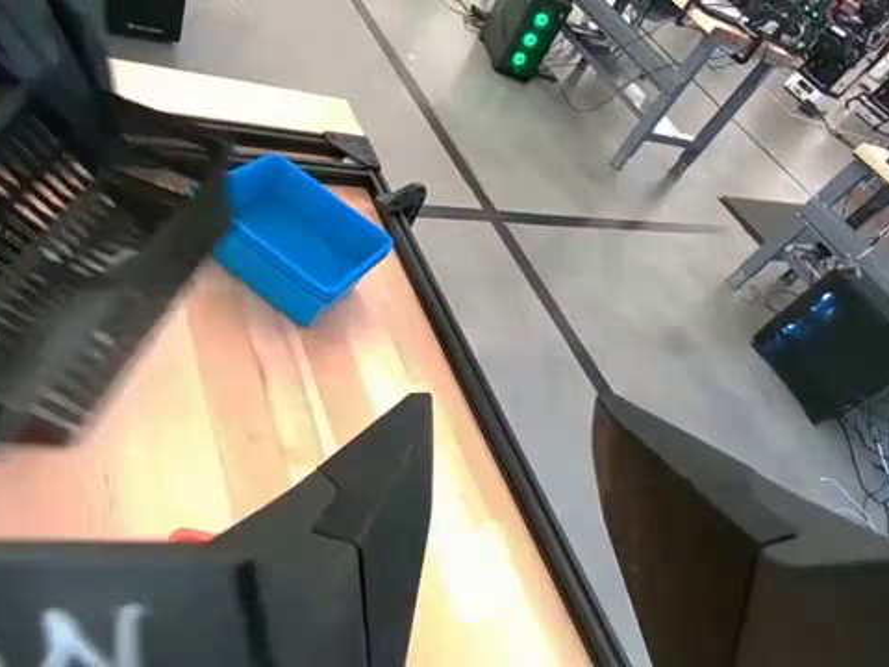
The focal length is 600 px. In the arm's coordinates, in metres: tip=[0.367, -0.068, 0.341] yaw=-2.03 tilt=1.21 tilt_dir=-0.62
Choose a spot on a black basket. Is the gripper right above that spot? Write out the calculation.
Black basket: pixel (36, 230)
Going straight down, the gripper lands: below the image
Error right in the image ≈ -0.159 m
Error up in the image ≈ 0.164 m
Image right, in the arm's axes = (cos(yaw), sin(yaw)) = (cos(-2.03), sin(-2.03)) = (-0.443, -0.896)
Image up, in the arm's axes = (-sin(yaw), cos(yaw)) = (0.896, -0.443)
Move = error right · image right + error up · image up = -0.159 · (-0.443, -0.896) + 0.164 · (0.896, -0.443) = (0.217, 0.070) m
New position = tip + move = (0.367, -0.068) + (0.217, 0.070) = (0.584, 0.002) m
Distance to move = √(0.217² + 0.070²) = 0.228 m
Lined up (within 0.02 m)? 0.228 ≥ 0.02, so no
